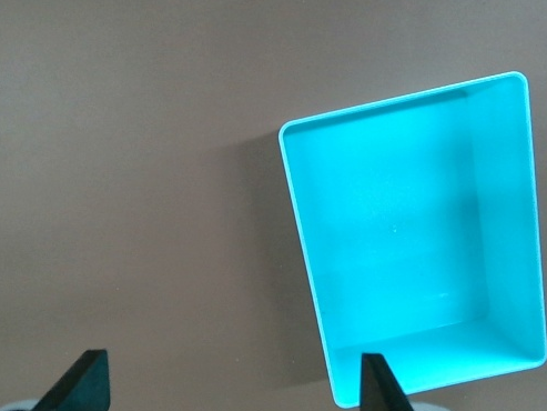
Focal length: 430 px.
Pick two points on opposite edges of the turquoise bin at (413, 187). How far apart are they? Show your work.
Real size ≈ 25.8 cm
Edge pixels: (306, 265), (538, 216)
Apparent size = √((538 − 306)² + (265 − 216)²) = 237 px
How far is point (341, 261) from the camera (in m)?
0.541
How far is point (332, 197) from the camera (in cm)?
52.3
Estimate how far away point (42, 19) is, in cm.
47.0
